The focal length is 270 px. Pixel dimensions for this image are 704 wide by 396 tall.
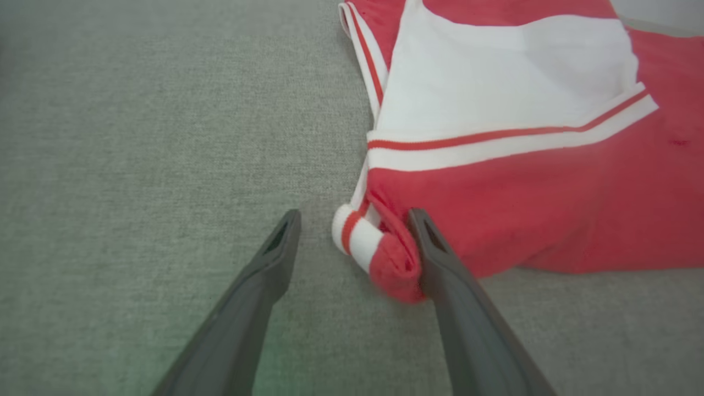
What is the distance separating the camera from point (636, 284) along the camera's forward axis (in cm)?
11.2

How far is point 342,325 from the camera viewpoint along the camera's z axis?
0.092 m

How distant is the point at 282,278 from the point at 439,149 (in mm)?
88

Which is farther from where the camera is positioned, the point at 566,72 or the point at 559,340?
the point at 566,72

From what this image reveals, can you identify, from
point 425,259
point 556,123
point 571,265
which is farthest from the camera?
point 556,123

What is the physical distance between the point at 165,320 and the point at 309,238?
0.055 meters

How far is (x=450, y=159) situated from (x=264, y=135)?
0.281 ft

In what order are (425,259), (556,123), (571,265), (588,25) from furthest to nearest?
(588,25) > (556,123) > (571,265) > (425,259)

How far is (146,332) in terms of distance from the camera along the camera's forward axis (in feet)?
0.277

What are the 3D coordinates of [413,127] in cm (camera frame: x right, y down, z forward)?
(3.0, -4.0, 13.0)

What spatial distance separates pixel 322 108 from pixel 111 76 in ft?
0.368

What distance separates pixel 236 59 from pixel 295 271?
124mm

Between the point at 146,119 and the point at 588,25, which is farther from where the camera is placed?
the point at 588,25

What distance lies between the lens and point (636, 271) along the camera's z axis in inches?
4.58

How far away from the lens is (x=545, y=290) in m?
0.105

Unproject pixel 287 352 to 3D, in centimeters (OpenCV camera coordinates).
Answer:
(-2.1, 4.7, 8.7)

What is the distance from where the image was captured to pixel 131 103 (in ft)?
0.407

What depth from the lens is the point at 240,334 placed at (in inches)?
2.45

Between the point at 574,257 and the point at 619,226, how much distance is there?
1.20 inches

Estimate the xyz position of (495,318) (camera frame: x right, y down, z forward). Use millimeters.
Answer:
(34, 26, 62)

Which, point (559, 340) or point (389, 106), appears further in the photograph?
point (389, 106)

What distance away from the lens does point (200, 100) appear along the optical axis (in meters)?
0.128

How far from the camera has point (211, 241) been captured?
0.098m
